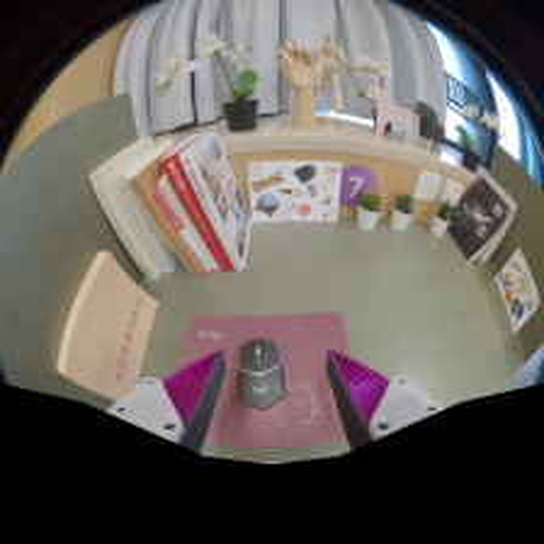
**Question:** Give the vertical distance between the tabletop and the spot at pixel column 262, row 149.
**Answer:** Roughly 18.0 cm.

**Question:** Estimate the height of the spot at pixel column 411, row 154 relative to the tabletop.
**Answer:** Roughly 20.2 cm.

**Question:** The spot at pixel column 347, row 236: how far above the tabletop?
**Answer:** Roughly 0.0 cm.

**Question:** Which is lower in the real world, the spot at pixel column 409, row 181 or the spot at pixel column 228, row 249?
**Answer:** The spot at pixel column 228, row 249.

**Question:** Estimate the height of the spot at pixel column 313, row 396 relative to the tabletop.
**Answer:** Roughly 0.0 cm.

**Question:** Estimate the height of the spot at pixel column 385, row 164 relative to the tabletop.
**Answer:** Roughly 15.8 cm.

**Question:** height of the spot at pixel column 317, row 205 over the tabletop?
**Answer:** Roughly 4.4 cm.

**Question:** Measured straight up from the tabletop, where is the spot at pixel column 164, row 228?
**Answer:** Roughly 12.7 cm.

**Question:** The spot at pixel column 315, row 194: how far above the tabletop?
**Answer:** Roughly 7.1 cm.

